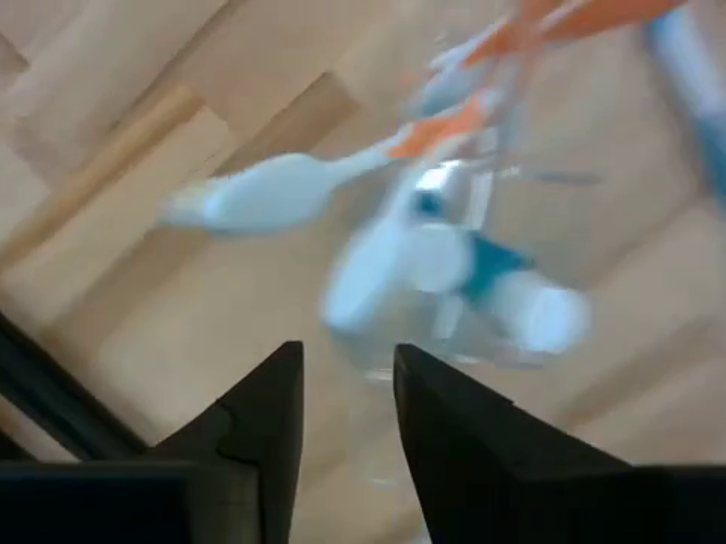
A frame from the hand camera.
Operator: Camera view: the white toothbrush located at x=256, y=201 left or right of the gripper?
Robot: left
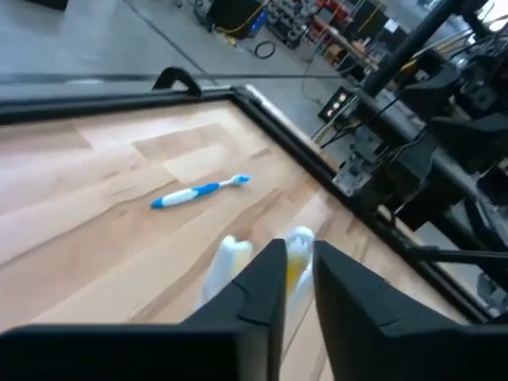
Operator: Camera view: the toothbrush located at x=182, y=196 left or right of the gripper?
Robot: left
